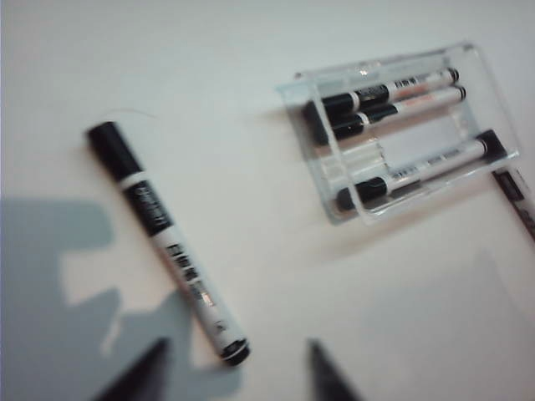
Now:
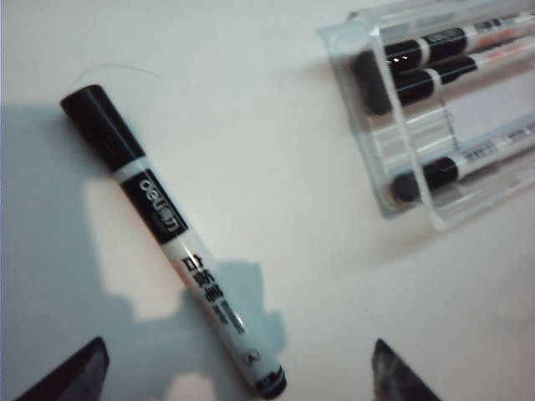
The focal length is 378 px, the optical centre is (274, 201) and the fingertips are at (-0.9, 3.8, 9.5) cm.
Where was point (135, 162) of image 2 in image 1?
[136, 175]
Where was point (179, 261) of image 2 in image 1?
[164, 249]
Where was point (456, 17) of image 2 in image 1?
[380, 76]
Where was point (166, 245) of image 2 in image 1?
[154, 236]
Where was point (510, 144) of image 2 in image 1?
[429, 168]
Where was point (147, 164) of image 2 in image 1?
[145, 178]
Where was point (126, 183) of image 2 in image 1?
[127, 190]
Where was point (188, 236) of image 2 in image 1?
[172, 229]
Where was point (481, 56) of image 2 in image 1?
[401, 104]
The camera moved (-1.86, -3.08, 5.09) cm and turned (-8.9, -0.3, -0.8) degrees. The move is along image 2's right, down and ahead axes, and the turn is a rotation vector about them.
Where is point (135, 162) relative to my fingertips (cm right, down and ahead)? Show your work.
Same point in image 1: (136, 175)
Lens distortion: small
Corrected for the turn = (136, 175) rotated by (8.9, 0.3, 0.8) degrees = (136, 113)
Parallax in y = 113 - 162 = -49 px
Pixels from centre = 113 - 201 = -88 px
Depth = (focal length * move down - pixels from centre * move ahead) / parallax = (378 * (-3.08) - (-88) * 5.09) / (-49) = (-1164.24 - (-447.92)) / (-49) = -716.32 / (-49) = 14.6 cm
Right of the camera = (x - centre x) * depth / focal length = (135 - 274) * 14.6 / 378 = -5.4 cm
Down from the camera = (y - centre y) * depth / focal length = (162 - 201) * 14.6 / 378 = -1.5 cm
From the fingertips = (right, down, depth) - fingertips = (-5.4, -1.5, 14.6) - (-0.9, 3.8, 9.5) = (-4.5, -5.3, 5.1) cm
Would the fingertips close on that exact spot? no
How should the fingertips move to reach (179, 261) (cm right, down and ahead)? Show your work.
Same point in image 1: (164, 249)
Lens distortion: small
Corrected for the turn = (164, 249) rotated by (8.9, 0.3, 0.8) degrees = (167, 188)
Parallax in y = 188 - 261 = -73 px
Pixels from centre = 188 - 201 = -13 px
Depth = (focal length * move down - pixels from centre * move ahead) / parallax = (378 * (-3.08) - (-13) * 5.09) / (-73) = (-1164.24 - (-66.17)) / (-73) = -1098.07 / (-73) = 15.0 cm
Right of the camera = (x - centre x) * depth / focal length = (179 - 274) * 15.0 / 378 = -3.8 cm
Down from the camera = (y - centre y) * depth / focal length = (261 - 201) * 15.0 / 378 = 2.4 cm
From the fingertips = (right, down, depth) - fingertips = (-3.8, 2.4, 15.0) - (-0.9, 3.8, 9.5) = (-2.9, -1.4, 5.5) cm
Would the fingertips close on that exact spot? no
